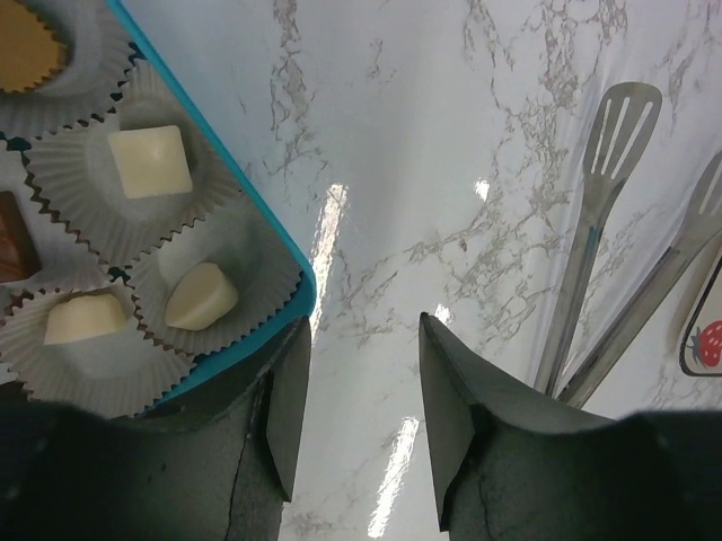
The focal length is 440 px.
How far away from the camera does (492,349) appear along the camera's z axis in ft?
1.045

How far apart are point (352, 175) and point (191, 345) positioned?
11.7 cm

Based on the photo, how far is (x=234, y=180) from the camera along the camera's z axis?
190 mm

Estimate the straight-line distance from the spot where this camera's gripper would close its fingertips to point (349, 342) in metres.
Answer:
0.125

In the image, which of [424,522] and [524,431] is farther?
[424,522]

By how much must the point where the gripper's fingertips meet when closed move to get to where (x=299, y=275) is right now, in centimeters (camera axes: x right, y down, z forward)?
(-3.1, -1.7, 6.4)

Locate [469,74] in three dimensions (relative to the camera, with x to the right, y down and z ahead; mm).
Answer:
(55, -107, 238)

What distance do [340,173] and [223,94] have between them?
67 millimetres

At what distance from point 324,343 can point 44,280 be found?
143 mm

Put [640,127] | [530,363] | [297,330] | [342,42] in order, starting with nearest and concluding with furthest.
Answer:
1. [297,330]
2. [342,42]
3. [640,127]
4. [530,363]

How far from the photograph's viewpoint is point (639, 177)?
1.018 ft

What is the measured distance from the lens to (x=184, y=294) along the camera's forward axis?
20.5 cm

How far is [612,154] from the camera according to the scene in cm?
26.3

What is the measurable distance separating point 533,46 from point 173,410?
0.851 ft

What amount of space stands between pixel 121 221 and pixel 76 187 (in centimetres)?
2.0

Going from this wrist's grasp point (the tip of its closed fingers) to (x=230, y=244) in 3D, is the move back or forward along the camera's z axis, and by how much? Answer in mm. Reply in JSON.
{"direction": "forward", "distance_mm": 70}

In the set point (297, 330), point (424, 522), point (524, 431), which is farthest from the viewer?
point (424, 522)

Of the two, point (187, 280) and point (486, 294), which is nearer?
point (187, 280)

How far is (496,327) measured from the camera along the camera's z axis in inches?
12.28

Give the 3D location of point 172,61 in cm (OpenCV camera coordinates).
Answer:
(-8.3, -9.0, 18.7)

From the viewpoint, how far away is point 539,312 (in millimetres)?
323

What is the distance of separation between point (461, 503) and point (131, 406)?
0.182 m

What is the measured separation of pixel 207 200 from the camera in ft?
0.619

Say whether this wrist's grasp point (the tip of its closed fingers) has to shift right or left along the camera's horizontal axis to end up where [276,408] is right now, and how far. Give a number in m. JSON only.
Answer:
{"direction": "left", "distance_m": 0.018}

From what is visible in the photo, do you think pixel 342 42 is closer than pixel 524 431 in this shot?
No

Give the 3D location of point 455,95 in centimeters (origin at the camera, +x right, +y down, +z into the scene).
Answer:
(4.7, -9.6, 23.9)

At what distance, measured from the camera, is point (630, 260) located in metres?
0.339
